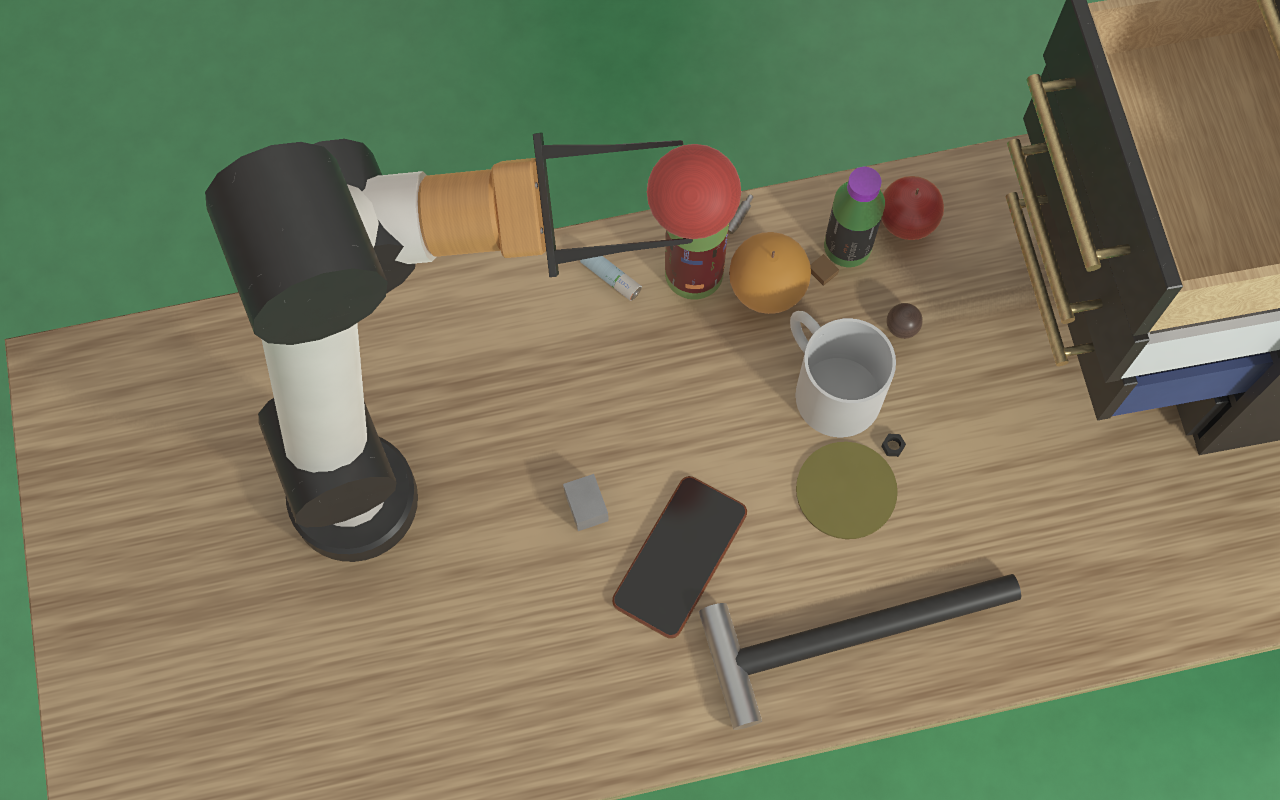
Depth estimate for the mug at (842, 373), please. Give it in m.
approximately 1.57 m
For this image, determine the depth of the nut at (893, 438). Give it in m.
approximately 1.55 m
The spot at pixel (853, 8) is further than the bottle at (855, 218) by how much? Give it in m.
approximately 1.09 m
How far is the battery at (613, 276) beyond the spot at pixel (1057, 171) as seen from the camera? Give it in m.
approximately 0.35 m
